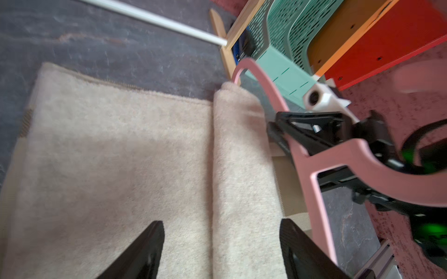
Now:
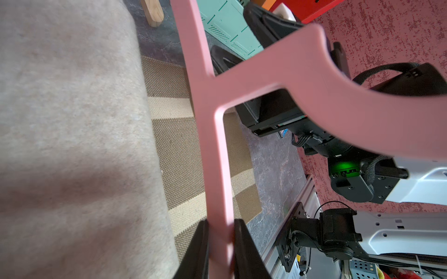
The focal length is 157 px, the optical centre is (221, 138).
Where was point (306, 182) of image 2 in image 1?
[380, 247]
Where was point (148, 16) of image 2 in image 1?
hidden
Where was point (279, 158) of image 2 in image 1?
[340, 209]
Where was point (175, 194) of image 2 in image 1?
hidden
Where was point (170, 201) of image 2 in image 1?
hidden
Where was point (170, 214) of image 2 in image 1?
hidden
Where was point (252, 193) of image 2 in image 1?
hidden
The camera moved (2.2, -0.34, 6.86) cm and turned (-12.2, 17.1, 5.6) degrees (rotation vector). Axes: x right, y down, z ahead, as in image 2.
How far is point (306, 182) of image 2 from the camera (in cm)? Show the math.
Match in image 1: (380, 247)
Lens distortion: small, but non-square pixels can throw off triangulation
Depth ≈ 61.5 cm
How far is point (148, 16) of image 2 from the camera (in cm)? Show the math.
Match in image 1: hidden, so can't triangulate
Depth ≈ 24.9 cm
